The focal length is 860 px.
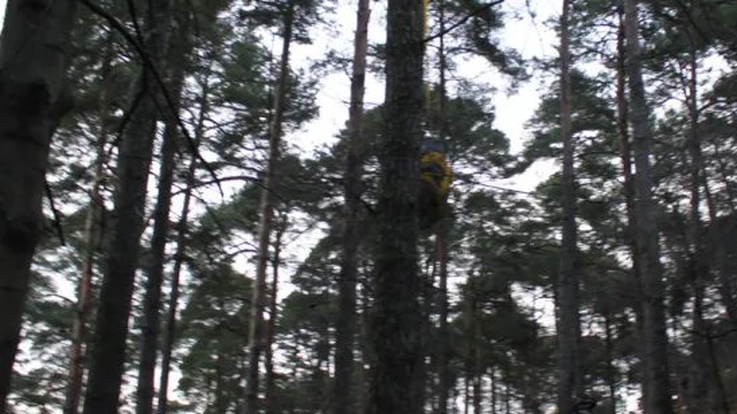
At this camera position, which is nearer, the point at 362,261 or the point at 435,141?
the point at 435,141

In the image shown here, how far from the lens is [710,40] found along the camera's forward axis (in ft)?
11.6

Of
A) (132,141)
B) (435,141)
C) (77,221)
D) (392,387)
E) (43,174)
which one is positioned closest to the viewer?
(43,174)

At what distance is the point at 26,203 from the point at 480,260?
25642 mm

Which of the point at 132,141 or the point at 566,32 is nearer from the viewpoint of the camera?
the point at 132,141

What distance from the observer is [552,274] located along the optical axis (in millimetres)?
23375

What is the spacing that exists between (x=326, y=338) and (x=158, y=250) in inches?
820

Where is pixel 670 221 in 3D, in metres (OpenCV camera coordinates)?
(4.93, 0.24, 13.63)

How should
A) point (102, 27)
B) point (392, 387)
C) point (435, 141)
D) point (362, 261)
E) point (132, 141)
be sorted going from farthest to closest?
point (362, 261) > point (132, 141) > point (435, 141) > point (392, 387) > point (102, 27)

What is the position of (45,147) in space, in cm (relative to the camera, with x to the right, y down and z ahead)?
(-94, -18, 258)

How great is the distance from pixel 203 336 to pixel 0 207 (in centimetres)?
2889

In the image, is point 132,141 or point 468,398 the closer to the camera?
point 132,141

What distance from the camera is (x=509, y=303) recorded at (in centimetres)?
2616

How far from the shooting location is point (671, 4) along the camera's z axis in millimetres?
3825

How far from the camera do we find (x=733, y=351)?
1444 centimetres

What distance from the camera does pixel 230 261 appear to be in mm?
9743

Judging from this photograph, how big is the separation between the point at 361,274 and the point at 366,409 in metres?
10.6

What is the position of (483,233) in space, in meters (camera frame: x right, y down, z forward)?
(3.12, 0.71, 23.05)

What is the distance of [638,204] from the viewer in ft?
52.6

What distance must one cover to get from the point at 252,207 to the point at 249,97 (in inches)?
138

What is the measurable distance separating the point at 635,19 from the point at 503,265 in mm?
8745

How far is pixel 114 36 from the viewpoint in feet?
16.1

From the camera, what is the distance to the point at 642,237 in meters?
15.7
